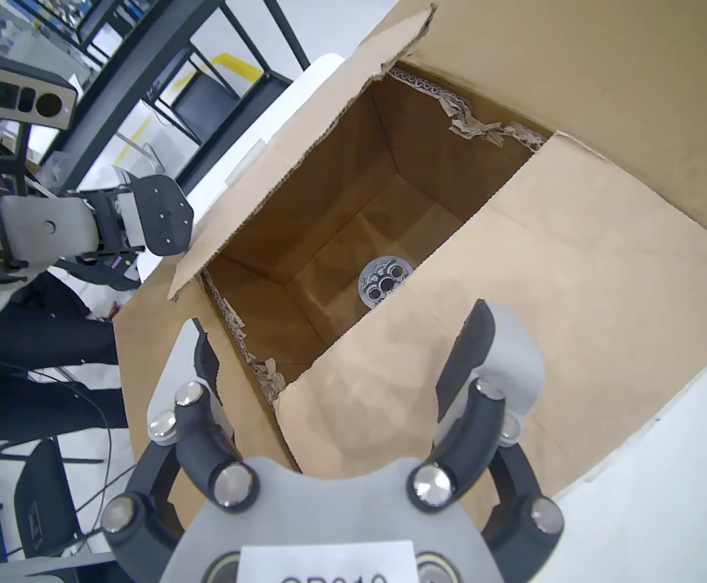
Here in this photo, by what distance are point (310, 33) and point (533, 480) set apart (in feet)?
7.219

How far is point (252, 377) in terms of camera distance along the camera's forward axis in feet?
0.604

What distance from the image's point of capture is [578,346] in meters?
0.108

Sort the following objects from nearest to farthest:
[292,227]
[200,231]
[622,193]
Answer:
[622,193] → [200,231] → [292,227]

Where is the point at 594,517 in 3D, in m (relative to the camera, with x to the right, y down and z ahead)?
(0.212, 0.185, 0.204)

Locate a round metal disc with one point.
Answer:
(385, 277)

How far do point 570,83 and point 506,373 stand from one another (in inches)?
6.60

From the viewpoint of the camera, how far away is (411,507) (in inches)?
2.11

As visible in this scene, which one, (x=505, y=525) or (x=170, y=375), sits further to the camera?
(x=170, y=375)

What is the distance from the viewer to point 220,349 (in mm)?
196

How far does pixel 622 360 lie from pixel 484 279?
0.205ft

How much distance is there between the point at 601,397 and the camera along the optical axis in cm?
10.2

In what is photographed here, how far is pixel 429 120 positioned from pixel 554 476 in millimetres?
231

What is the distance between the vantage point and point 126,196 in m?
0.186

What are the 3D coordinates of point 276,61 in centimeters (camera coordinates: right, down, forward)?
(-39.9, -139.0, 148.3)

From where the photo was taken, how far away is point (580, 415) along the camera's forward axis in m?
0.104

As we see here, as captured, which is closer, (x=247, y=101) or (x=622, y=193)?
(x=622, y=193)

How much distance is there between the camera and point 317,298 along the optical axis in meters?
0.353
